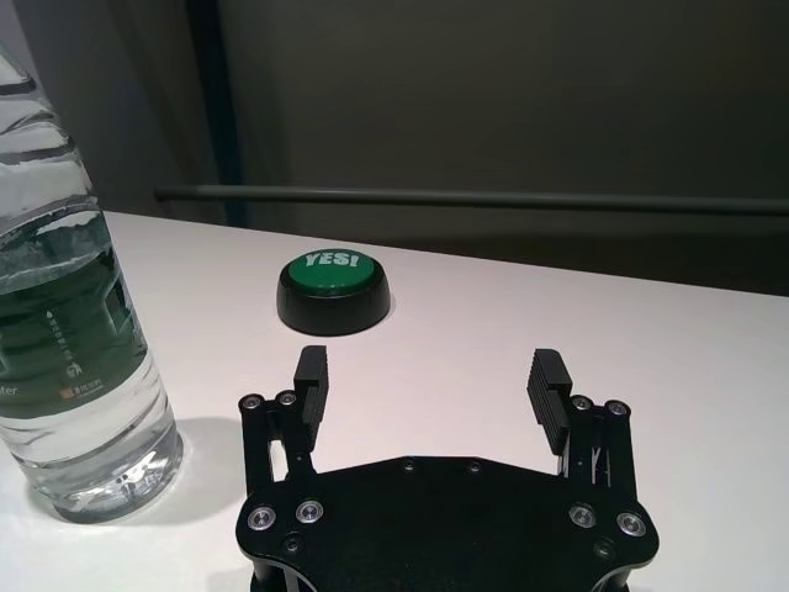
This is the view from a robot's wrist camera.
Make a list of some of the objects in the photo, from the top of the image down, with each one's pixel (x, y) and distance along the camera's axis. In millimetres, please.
- black metal rod: [200, 193]; 774 mm
- green and black button: [335, 291]; 345 mm

